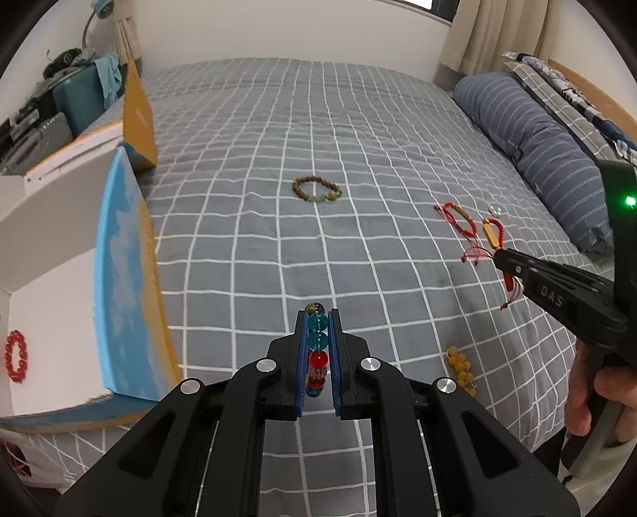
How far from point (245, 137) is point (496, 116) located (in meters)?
0.83

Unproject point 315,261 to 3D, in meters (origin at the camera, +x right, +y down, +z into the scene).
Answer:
(-0.001, 0.001, 0.255)

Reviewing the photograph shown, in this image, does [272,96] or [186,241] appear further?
[272,96]

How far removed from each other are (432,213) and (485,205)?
6.35 inches

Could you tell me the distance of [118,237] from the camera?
0.13m

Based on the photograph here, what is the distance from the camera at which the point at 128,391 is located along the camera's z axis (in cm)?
7.7

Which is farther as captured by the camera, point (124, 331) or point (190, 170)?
point (190, 170)

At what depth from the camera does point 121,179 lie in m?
0.15

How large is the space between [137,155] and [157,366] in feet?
0.86

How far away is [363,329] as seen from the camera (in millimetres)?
219

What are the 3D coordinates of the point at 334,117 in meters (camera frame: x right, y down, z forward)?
(0.045, -0.354, 0.529)

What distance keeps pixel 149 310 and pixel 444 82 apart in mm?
1384

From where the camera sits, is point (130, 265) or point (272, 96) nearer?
point (130, 265)

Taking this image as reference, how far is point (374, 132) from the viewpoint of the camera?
1.654ft

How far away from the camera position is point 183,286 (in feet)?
0.72

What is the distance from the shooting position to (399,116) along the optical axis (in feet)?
2.02

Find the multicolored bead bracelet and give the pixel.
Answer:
(316, 350)

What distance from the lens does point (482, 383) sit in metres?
0.19
